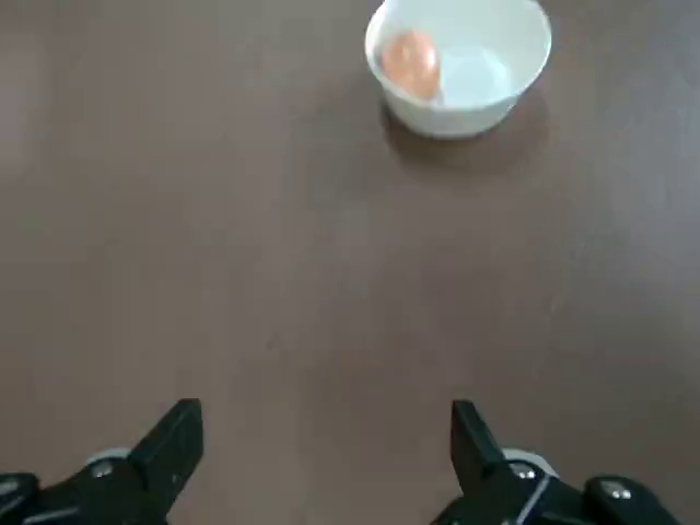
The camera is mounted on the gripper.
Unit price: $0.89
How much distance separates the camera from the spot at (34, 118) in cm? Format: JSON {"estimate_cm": 35.6}
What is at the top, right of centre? A white bowl with an egg-like object inside
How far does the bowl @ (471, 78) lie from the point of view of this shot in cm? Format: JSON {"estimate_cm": 32.5}
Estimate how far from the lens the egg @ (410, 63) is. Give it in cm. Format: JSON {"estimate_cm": 29.9}
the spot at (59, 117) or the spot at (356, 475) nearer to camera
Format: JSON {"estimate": "spot at (356, 475)"}
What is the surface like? It is a smooth, brownish, slightly shiny surface.
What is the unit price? $0.89
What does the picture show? A white bowl holding a brown egg-like object sits on a brownish surface, with two black gripper fingers at the bottom of the view.
